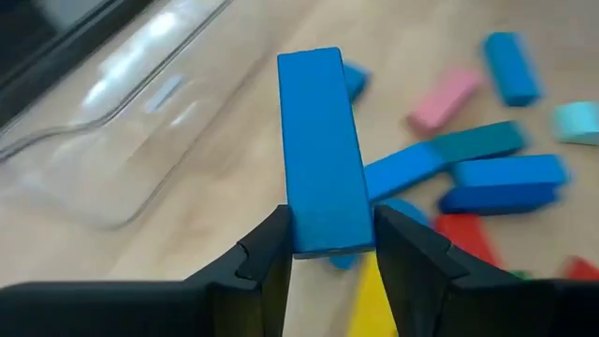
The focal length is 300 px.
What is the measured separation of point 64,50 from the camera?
26.8 centimetres

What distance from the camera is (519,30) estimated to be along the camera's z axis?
0.302 meters

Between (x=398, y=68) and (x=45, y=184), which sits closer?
(x=45, y=184)

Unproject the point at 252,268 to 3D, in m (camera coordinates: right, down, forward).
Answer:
(-0.010, 0.020, 0.063)

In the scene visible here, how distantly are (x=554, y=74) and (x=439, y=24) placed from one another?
0.373 feet

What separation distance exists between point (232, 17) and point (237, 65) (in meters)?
0.069

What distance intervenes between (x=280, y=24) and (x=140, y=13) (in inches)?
5.76

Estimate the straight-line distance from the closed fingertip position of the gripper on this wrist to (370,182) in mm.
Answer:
105

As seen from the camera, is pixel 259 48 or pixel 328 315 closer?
pixel 328 315

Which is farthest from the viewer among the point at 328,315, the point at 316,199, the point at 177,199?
the point at 177,199

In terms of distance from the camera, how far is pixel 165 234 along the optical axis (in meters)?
0.206

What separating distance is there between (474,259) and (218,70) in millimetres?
262

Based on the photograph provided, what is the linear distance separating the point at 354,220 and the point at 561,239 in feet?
0.630

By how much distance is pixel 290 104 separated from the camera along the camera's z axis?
0.409 ft

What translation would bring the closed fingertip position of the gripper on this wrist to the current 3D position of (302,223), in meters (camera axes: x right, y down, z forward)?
(-0.010, -0.001, -0.005)

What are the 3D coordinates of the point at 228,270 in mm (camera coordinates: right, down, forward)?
(-15, 20, 61)

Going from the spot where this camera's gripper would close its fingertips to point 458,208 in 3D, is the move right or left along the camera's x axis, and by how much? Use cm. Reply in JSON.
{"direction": "right", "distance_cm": 9.0}

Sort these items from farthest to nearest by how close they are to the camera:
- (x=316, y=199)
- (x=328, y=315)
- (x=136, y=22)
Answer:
1. (x=136, y=22)
2. (x=328, y=315)
3. (x=316, y=199)

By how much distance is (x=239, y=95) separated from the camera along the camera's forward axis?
0.863 feet

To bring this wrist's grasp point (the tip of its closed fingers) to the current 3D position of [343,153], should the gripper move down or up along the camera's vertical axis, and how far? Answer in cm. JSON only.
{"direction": "up", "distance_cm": 2.6}

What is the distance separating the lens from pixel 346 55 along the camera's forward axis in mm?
285

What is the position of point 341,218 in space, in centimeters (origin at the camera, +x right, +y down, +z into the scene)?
(1.3, 1.6, 10.3)

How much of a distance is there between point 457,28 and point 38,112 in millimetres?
394

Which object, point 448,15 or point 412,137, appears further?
point 448,15

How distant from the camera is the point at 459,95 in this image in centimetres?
24.5

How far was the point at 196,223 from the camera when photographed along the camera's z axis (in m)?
0.210

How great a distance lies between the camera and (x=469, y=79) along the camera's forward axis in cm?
25.3
